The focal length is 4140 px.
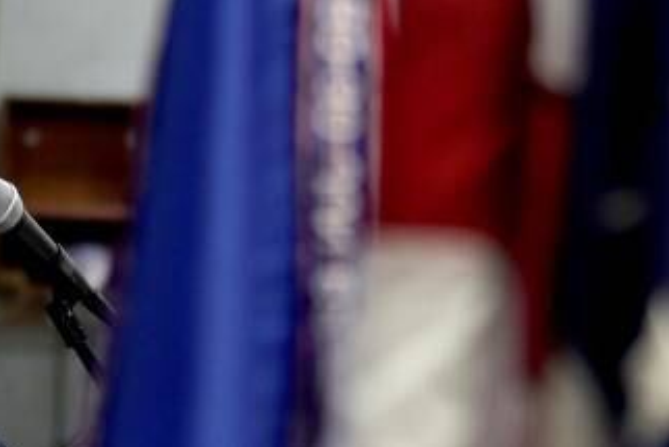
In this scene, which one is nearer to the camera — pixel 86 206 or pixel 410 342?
pixel 410 342

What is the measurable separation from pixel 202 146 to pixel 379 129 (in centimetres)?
8

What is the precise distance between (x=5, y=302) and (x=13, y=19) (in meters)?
1.28

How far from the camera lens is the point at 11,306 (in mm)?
17262

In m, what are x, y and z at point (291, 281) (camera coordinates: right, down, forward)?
(-0.02, 0.03, 1.91)

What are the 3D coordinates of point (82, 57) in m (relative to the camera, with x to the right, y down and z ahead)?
(-1.08, -0.71, 17.73)

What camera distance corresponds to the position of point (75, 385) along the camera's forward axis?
698 inches

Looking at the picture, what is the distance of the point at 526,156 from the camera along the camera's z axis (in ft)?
6.23

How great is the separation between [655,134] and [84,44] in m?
16.0

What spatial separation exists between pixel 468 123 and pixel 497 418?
14 centimetres

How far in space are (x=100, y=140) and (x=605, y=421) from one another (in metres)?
15.6

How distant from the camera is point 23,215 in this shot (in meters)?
3.94

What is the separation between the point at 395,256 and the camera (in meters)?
1.86

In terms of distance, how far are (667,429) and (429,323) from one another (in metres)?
0.12

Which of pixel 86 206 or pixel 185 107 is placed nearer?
pixel 185 107

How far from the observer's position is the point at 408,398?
184 cm

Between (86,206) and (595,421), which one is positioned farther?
(86,206)

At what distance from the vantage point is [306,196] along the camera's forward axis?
75.2 inches

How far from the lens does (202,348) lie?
1878mm

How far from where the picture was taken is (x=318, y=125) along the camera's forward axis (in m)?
1.91

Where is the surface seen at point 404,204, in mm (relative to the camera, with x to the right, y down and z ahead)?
(31, -8, 1863)
